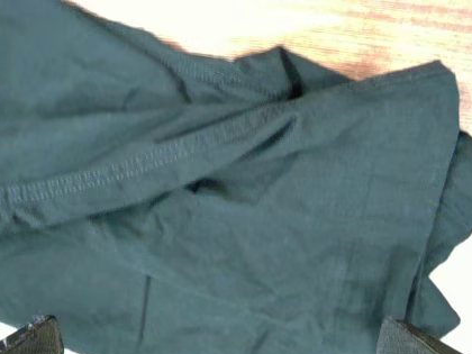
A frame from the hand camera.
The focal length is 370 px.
<question>Does the hand's line of travel pass the dark cloth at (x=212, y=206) at a distance of 2 cm or less?</question>
<answer>no</answer>
<question>How far does the arm still need to advance before the fingertips are even with the dark cloth?</question>
<answer>15.1 cm</answer>
